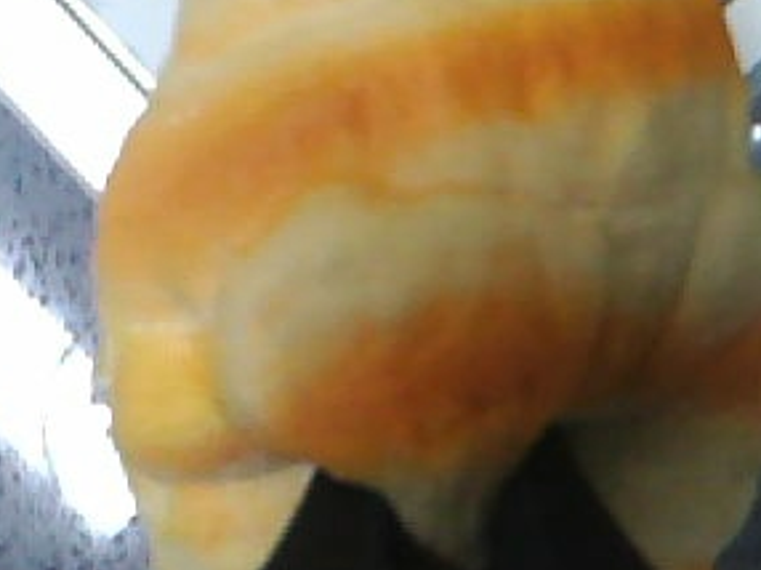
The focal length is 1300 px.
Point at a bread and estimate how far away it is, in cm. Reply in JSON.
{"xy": [443, 209], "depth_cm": 10.0}
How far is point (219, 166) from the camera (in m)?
0.105
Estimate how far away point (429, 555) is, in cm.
10.0
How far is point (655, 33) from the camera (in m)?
0.113
